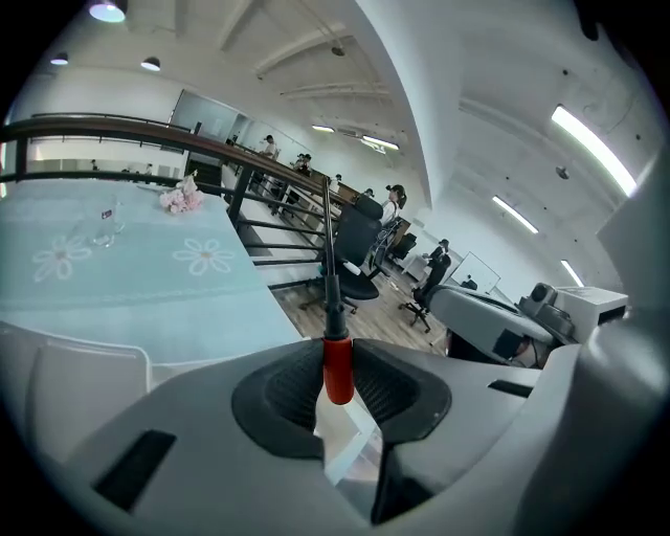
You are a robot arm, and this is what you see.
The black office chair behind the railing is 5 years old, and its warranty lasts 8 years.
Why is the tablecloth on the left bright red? The tablecloth is actually light blue, with white flower designs on it.
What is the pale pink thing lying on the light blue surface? It looks like a small bunch of pink flowers.
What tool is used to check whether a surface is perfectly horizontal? A spirit level
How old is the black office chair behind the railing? The black office chair is 5 years old.
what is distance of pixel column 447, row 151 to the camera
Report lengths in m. It's about 2.41 m away.
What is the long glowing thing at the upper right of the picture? It is a long white ceiling light.
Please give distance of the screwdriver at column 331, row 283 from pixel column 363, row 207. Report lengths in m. Estimated: 1.56 m.
